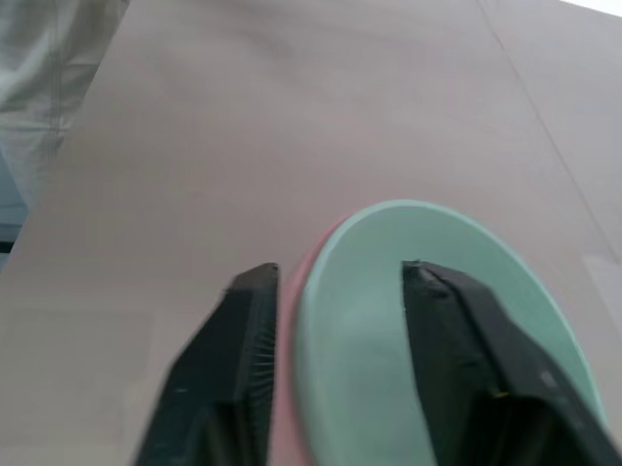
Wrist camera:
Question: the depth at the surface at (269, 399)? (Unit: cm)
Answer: 7.2 centimetres

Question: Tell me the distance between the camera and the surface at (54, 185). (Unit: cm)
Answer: 21.3 centimetres

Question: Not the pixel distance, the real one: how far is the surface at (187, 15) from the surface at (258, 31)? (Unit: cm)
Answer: 5.8 centimetres

